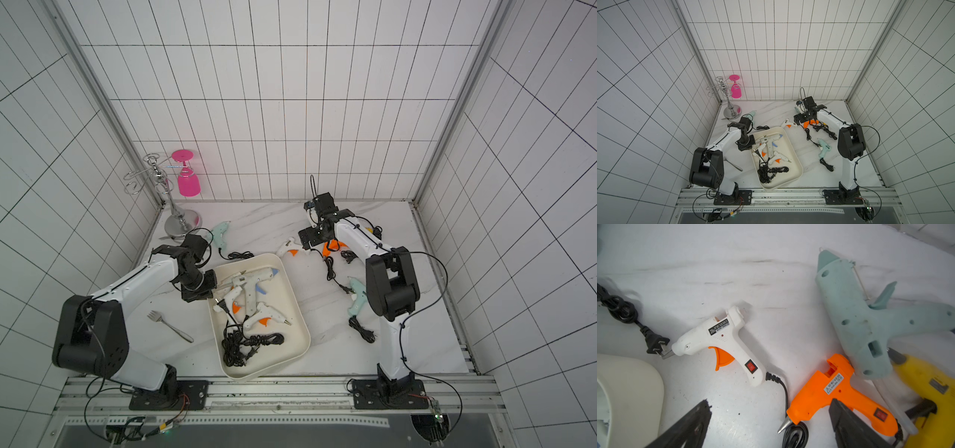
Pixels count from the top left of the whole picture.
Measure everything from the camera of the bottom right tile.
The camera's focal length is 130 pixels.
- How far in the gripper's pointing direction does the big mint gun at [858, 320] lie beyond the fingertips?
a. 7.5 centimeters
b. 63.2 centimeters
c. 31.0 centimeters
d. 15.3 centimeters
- a.
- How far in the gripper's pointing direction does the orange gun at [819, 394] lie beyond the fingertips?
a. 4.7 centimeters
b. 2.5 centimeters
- a.
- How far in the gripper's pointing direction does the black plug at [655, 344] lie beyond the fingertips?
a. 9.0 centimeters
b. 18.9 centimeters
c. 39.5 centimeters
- a.
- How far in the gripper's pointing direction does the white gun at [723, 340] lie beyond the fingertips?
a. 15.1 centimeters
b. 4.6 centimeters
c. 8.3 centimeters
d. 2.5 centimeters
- c.
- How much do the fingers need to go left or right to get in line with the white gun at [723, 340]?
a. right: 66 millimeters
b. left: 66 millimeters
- b.
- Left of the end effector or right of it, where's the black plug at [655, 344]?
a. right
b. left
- b.
